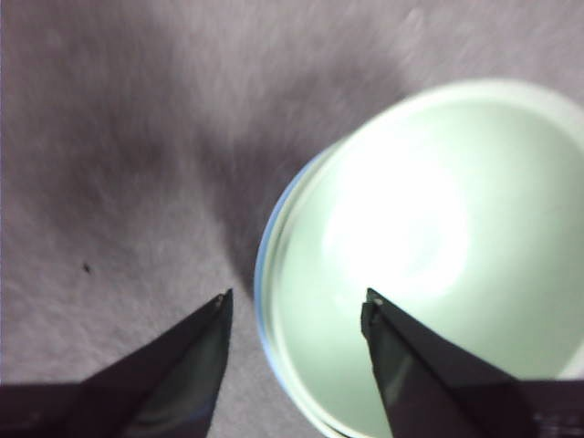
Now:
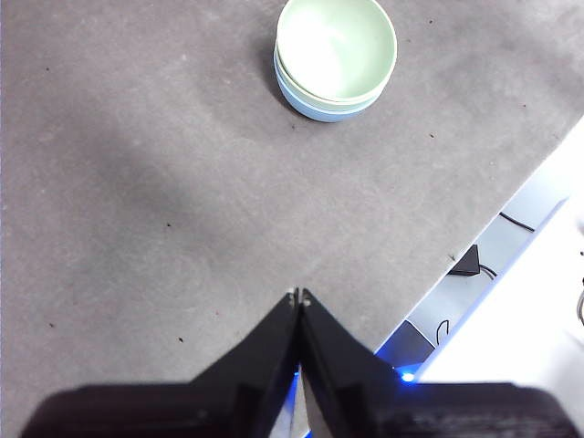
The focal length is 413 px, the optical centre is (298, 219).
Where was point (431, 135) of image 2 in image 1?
out of view
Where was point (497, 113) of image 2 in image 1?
out of view
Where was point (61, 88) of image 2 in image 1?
out of view
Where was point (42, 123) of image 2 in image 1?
out of view
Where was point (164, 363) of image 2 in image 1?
out of view
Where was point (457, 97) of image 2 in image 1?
out of view
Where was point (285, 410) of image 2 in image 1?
on the gripper
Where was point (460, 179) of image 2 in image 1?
out of view
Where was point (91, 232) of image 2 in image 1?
out of view
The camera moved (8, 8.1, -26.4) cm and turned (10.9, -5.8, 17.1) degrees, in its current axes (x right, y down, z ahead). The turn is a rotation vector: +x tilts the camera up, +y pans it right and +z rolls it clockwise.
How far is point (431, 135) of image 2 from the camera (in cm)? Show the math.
In image 1: out of view, so can't triangulate
Depth ≈ 55.5 cm
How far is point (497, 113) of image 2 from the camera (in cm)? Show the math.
In image 1: out of view, so can't triangulate
Depth ≈ 58.3 cm
